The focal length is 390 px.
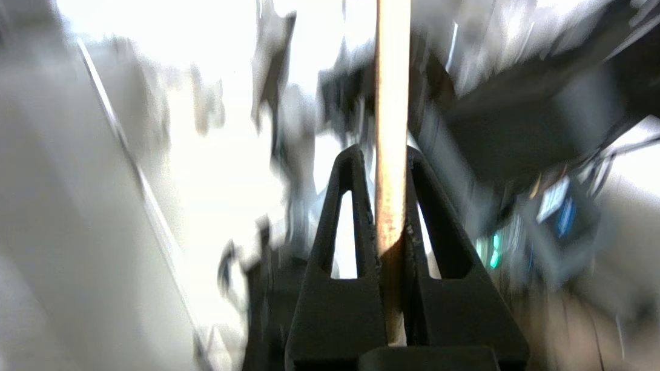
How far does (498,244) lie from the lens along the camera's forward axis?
1.608 feet

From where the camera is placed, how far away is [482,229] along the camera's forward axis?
48.0cm

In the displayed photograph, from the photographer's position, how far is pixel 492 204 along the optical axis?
0.47 metres

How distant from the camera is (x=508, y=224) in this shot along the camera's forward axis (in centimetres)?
48.1

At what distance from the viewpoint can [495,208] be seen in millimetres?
472
